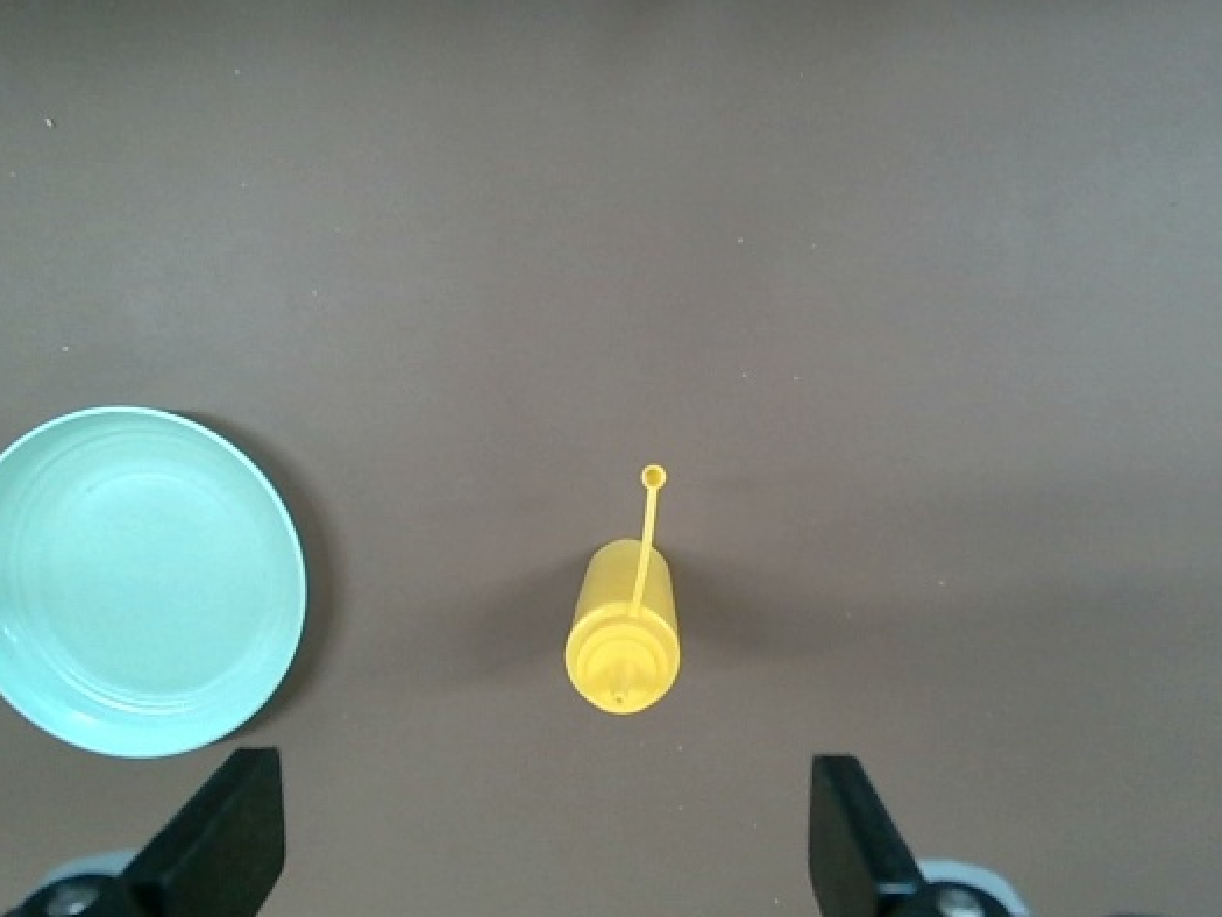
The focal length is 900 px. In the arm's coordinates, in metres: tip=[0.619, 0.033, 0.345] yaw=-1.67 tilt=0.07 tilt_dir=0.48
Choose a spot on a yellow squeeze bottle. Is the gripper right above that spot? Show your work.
Yellow squeeze bottle: pixel (624, 629)
Going straight down, the gripper lands at: (612, 516)
Gap right in the picture ~ 0.010 m
Gap up in the picture ~ -0.027 m
Picture right, in the arm's axes = (cos(yaw), sin(yaw)) = (cos(-1.67), sin(-1.67)) = (-0.099, -0.995)
Picture up, in the arm's axes = (-sin(yaw), cos(yaw)) = (0.995, -0.099)
Move = gap right * picture right + gap up * picture up = 0.010 * (-0.099, -0.995) + (-0.027) * (0.995, -0.099) = (-0.028, -0.007) m
New position = tip + move = (0.619, 0.033) + (-0.028, -0.007) = (0.591, 0.026) m
Length of the move = sqrt((-0.028)**2 + (-0.007)**2) = 0.029 m
Lined up (within 0.02 m)? 0.029 >= 0.02, so no
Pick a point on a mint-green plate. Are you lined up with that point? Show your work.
Mint-green plate: pixel (129, 557)
Going straight down, the gripper lands at: (612, 516)
Gap right in the picture ~ -0.277 m
Gap up in the picture ~ -0.022 m
Picture right, in the arm's axes = (cos(yaw), sin(yaw)) = (cos(-1.67), sin(-1.67)) = (-0.099, -0.995)
Picture up, in the arm's axes = (-sin(yaw), cos(yaw)) = (0.995, -0.099)
Move = gap right * picture right + gap up * picture up = -0.277 * (-0.099, -0.995) + (-0.022) * (0.995, -0.099) = (0.006, 0.278) m
New position = tip + move = (0.619, 0.033) + (0.006, 0.278) = (0.625, 0.311) m
Length of the move = sqrt(0.006**2 + 0.278**2) = 0.278 m
Lined up (within 0.02 m)? 0.278 >= 0.02, so no
